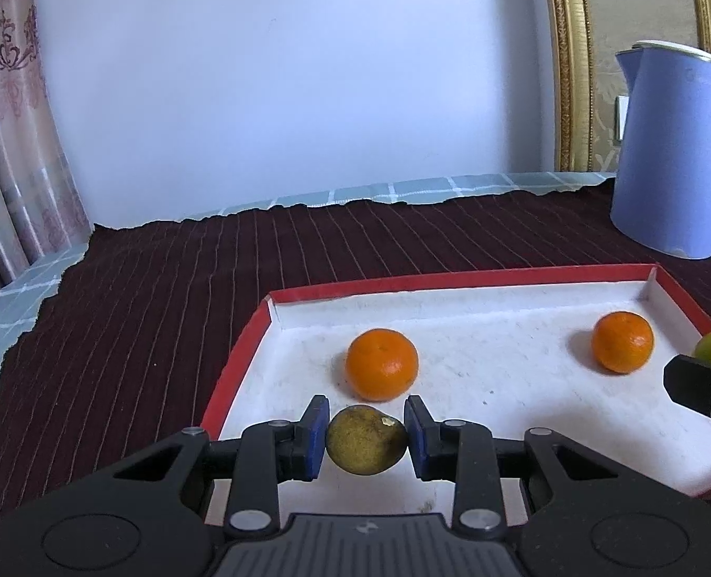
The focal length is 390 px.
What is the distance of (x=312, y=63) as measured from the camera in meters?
0.707

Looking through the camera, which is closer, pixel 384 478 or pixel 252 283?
pixel 384 478

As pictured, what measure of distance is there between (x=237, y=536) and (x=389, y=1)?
0.836 m

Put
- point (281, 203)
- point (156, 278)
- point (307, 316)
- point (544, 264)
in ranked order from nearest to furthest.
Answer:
1. point (307, 316)
2. point (544, 264)
3. point (156, 278)
4. point (281, 203)

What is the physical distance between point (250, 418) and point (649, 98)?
47.0 centimetres

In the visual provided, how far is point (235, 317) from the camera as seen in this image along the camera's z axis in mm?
332

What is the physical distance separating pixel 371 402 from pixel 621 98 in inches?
28.97

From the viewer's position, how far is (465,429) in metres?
0.097

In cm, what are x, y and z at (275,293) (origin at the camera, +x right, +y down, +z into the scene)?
(-5.9, 0.4, 28.3)

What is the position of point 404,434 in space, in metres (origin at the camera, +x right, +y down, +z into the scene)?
(0.017, 0.049, 0.125)

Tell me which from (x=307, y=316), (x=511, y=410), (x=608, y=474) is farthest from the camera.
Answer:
(x=307, y=316)

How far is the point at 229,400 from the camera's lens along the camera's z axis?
0.698ft

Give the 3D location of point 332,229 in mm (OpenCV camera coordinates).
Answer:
(-27, -69, 455)

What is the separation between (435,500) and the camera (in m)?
0.168

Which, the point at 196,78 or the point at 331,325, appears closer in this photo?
the point at 331,325

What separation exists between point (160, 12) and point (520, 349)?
96.4cm

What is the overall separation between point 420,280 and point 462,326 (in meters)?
0.045

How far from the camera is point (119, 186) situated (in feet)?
2.924

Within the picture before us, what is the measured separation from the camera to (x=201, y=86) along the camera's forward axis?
2.447ft

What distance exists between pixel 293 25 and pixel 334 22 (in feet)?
0.275

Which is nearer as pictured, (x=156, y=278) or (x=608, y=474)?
(x=608, y=474)

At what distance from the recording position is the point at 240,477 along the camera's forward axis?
7.3cm

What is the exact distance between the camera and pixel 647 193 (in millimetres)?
331
